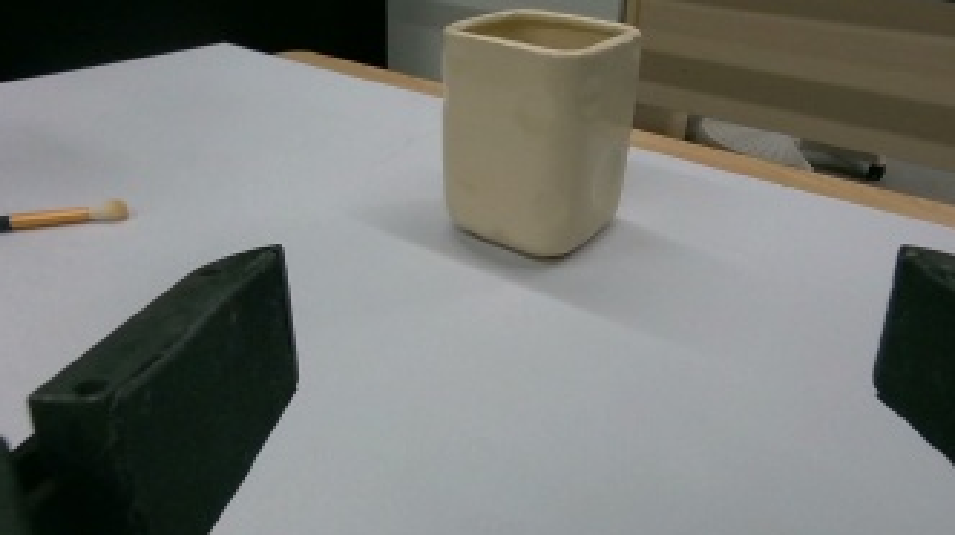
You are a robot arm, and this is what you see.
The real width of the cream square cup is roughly 9.3 cm.
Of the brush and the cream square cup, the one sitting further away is the brush.
